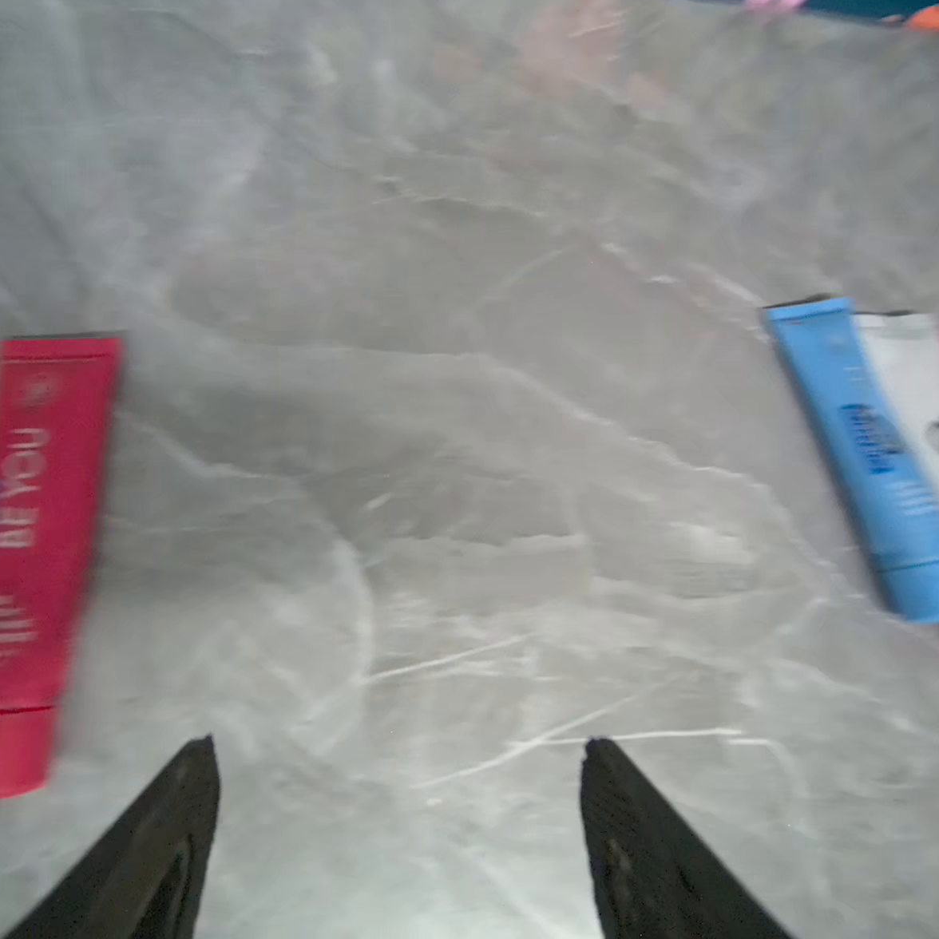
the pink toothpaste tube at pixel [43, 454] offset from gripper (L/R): 131 mm to the left
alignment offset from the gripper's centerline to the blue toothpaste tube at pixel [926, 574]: 219 mm to the right; 55 mm down
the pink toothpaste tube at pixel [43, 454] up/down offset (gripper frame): 4 mm up
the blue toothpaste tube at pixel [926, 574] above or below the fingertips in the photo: above
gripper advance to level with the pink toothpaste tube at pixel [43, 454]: 109 mm
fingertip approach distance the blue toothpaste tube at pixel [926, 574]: 120 mm
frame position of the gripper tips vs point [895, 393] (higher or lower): lower
